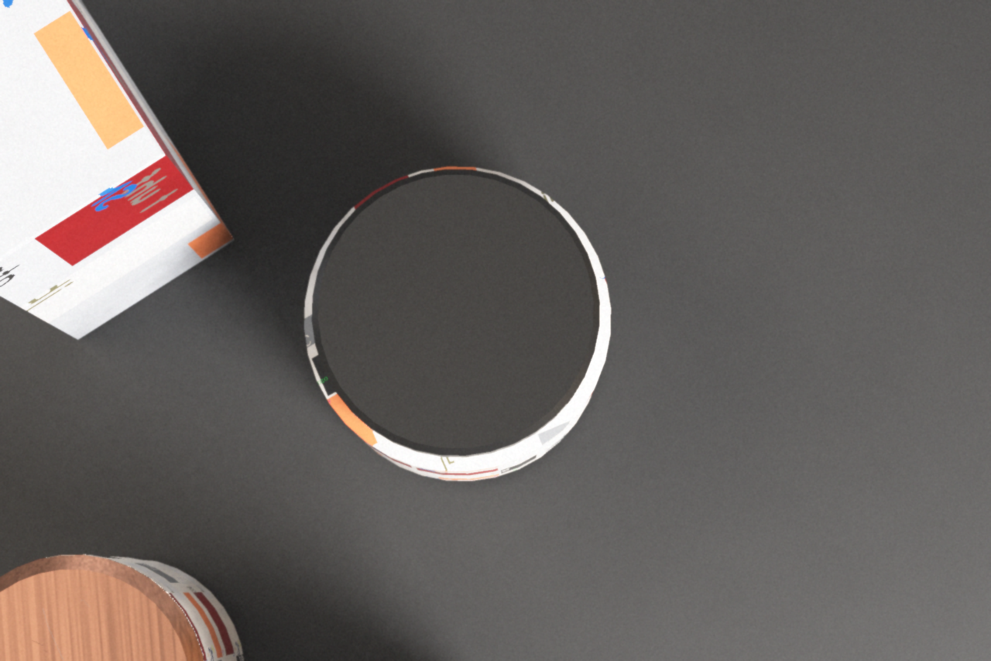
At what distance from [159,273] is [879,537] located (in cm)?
24.1

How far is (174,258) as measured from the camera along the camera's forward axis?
2.602 ft

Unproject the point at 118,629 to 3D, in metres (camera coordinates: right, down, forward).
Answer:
(-0.103, 0.082, 0.703)

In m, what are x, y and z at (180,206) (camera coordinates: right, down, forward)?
(-0.089, -0.035, 0.727)

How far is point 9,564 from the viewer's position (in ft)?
2.672

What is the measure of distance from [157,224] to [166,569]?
0.373 feet

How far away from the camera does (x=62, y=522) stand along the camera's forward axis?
0.816 metres

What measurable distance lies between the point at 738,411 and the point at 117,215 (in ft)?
0.743

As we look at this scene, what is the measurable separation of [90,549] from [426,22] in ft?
0.656

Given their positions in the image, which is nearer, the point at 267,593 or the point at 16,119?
the point at 16,119

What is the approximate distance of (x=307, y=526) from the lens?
815 mm

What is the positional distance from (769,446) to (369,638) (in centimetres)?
14.0

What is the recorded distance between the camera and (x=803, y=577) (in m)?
0.812

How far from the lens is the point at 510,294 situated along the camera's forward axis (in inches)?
28.61

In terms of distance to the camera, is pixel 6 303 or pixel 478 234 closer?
pixel 478 234

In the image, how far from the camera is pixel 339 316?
2.383 ft

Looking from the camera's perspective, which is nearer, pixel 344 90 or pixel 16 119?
pixel 16 119

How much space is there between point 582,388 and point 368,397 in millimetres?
63

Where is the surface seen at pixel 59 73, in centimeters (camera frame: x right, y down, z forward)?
(-11.2, -6.6, 66.2)

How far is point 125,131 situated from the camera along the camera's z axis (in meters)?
0.661

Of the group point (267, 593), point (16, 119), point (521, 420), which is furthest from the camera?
point (267, 593)

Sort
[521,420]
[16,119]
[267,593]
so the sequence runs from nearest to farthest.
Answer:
[16,119], [521,420], [267,593]

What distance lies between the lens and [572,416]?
0.743 metres
